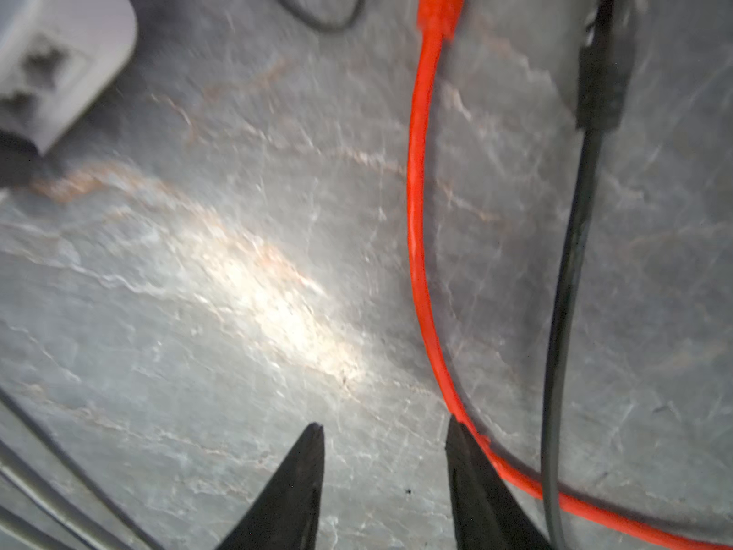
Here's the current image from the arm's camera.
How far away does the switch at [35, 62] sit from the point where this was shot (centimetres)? About 9.0 centimetres.
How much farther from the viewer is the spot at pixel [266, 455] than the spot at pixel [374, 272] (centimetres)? The spot at pixel [266, 455] is 3.2 centimetres farther back.
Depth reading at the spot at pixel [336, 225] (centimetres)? I'd say 11.3 centimetres.
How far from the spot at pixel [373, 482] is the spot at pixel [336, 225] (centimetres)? That's roughly 11.3 centimetres.
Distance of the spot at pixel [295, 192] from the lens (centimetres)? Around 11.2 centimetres.
